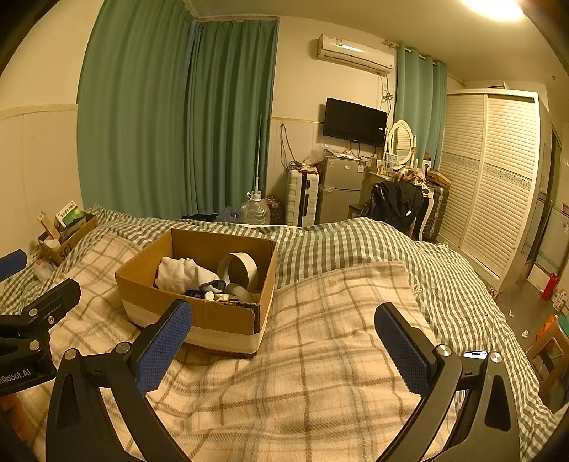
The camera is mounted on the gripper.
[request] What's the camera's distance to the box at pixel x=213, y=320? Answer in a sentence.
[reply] That's 243 mm.
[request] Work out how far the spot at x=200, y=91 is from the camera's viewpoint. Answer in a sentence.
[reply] That's 1866 mm.
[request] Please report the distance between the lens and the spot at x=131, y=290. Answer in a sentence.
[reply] Its depth is about 240 mm.
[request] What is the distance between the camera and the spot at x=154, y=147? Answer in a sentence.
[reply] I'd say 1425 mm.
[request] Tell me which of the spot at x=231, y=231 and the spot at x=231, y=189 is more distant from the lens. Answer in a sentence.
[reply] The farther one is the spot at x=231, y=189.
